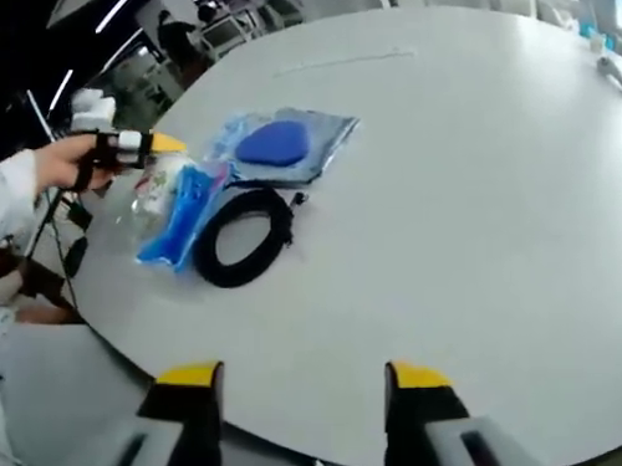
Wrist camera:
Q1. Need to know the nearer one: the spot at pixel 343,456 or the spot at pixel 434,61.
A1. The spot at pixel 343,456.

Q2. Looking from the camera, how much further away is the spot at pixel 319,122 than the spot at pixel 449,203, in centimeters?
A2. 10.6 centimetres.

Q3. Please tell me the depth of the spot at pixel 321,283 as seen from the camera. Measure in centimeters.
A3. 20.1 centimetres.

Q4. I need to know if the spot at pixel 427,47 is closer than 20 centimetres to the camera. Yes or no?
A4. No.

Q5. From the spot at pixel 321,283, how far is the spot at pixel 319,122, in centimeters?
A5. 20.6 centimetres.

Q6. I need the actual distance from the spot at pixel 449,203 to the spot at pixel 427,47, not the on-screen one. Measure in centimeters.
A6. 40.2 centimetres.

Q7. the camera and the spot at pixel 284,41 more than 30 centimetres apart? Yes or no?
A7. Yes.

